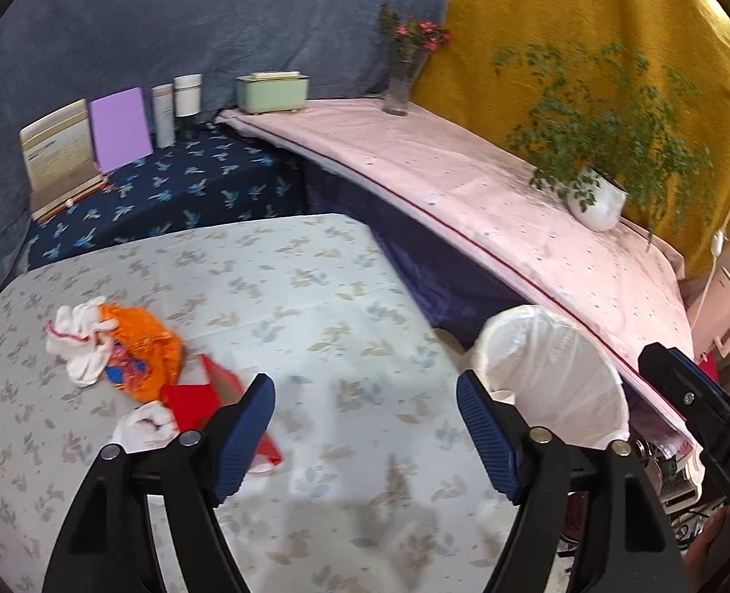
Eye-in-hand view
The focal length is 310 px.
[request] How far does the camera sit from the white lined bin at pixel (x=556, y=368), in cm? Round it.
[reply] 41 cm
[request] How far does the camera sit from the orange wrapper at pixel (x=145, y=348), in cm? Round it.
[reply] 23 cm
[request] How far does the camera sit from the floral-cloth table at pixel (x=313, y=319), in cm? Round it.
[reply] 32 cm
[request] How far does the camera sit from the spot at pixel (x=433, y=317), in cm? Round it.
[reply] 79 cm
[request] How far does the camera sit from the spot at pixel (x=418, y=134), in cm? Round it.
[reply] 81 cm
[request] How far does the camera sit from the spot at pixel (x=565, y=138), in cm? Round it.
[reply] 50 cm
